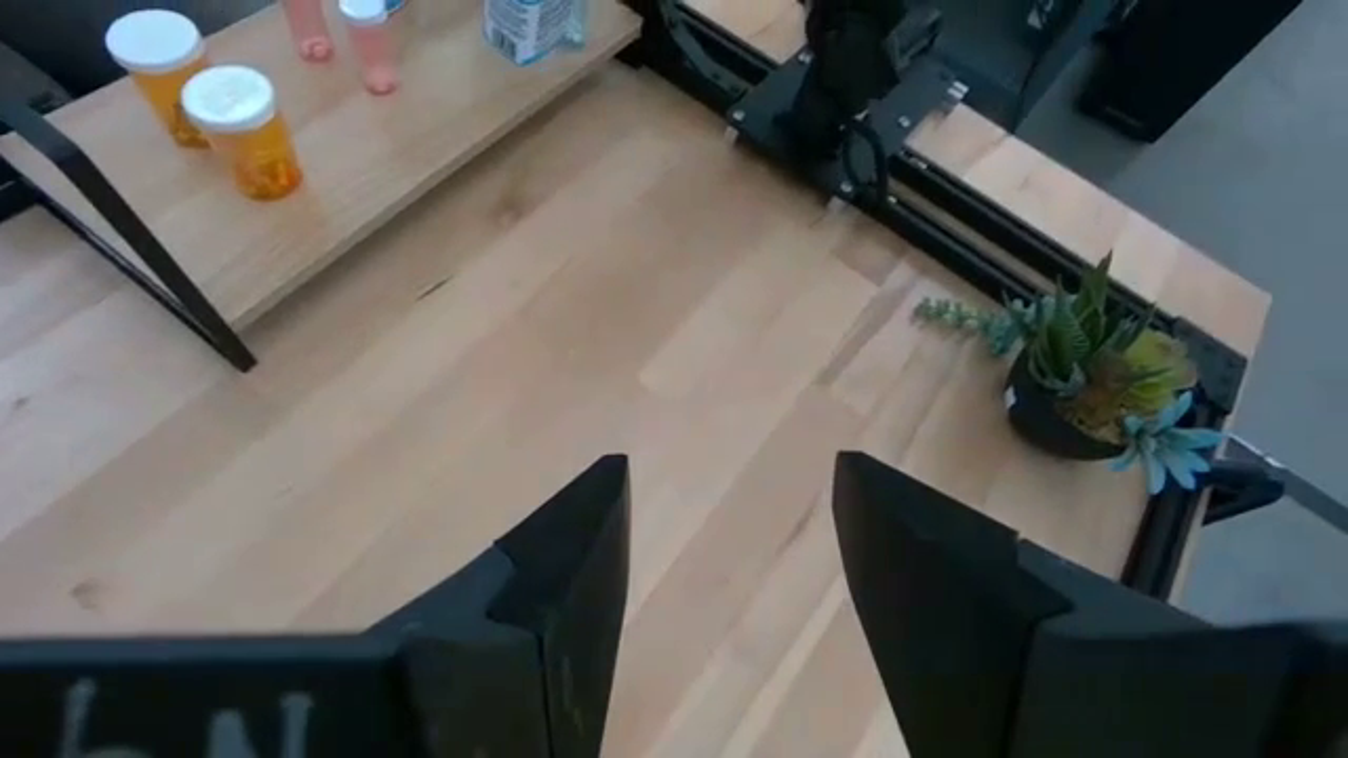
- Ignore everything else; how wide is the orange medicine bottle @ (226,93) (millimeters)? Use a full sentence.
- The breadth of the orange medicine bottle @ (226,93) is about 43 mm.
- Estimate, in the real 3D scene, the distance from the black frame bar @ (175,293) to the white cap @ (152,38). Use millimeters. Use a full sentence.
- Going straight from the black frame bar @ (175,293) to the white cap @ (152,38) covers 151 mm.
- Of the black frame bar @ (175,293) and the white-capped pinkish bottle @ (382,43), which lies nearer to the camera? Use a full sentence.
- Of the two, the black frame bar @ (175,293) and the white-capped pinkish bottle @ (382,43), the one nearest the camera is the black frame bar.
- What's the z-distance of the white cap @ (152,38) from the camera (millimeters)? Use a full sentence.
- From the look of it, the white cap @ (152,38) is 367 mm from the camera.
